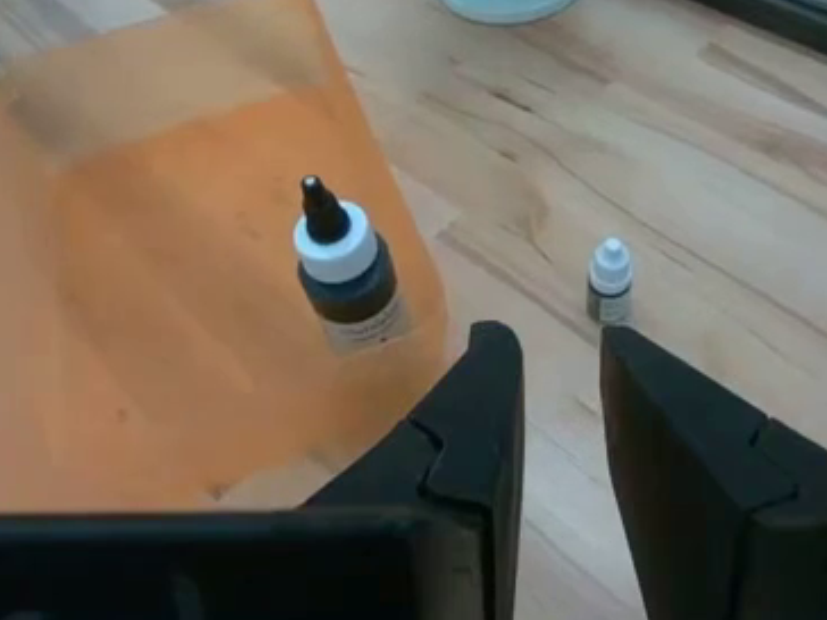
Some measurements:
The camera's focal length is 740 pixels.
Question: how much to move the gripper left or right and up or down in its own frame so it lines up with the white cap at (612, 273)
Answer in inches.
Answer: Right: 1.6 in / down: 2.9 in

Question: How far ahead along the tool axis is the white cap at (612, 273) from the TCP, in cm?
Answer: 19.4 cm

